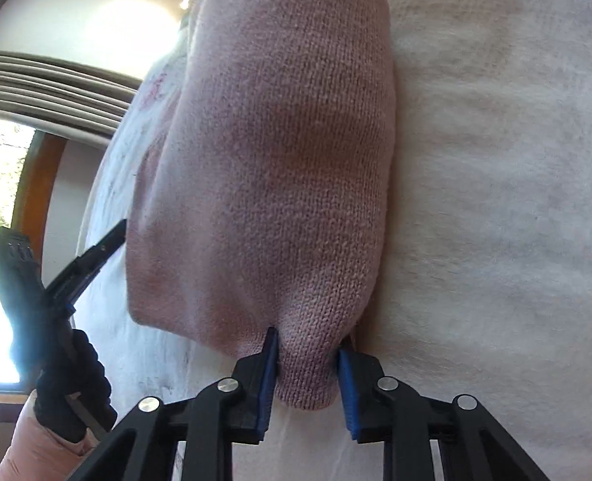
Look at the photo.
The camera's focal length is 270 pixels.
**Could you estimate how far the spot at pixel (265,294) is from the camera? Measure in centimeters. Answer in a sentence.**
The distance between the lens and the spot at pixel (265,294) is 11.1 centimeters.

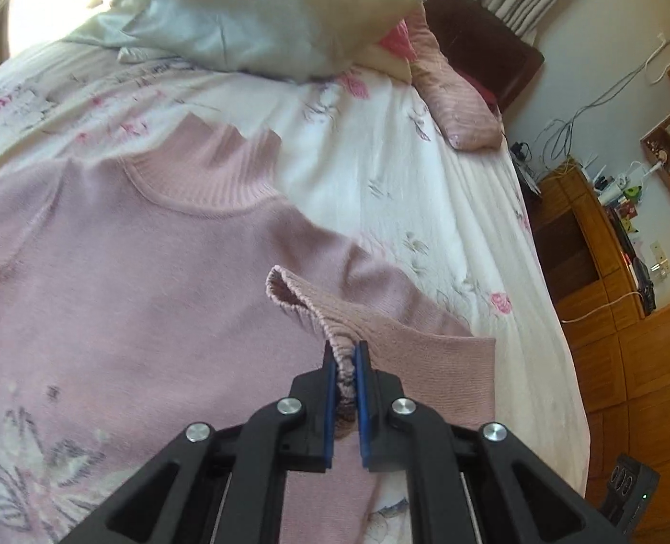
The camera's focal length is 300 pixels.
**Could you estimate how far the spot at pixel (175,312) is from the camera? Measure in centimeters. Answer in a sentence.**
The distance between the lens and the spot at pixel (175,312) is 21.3 centimeters.

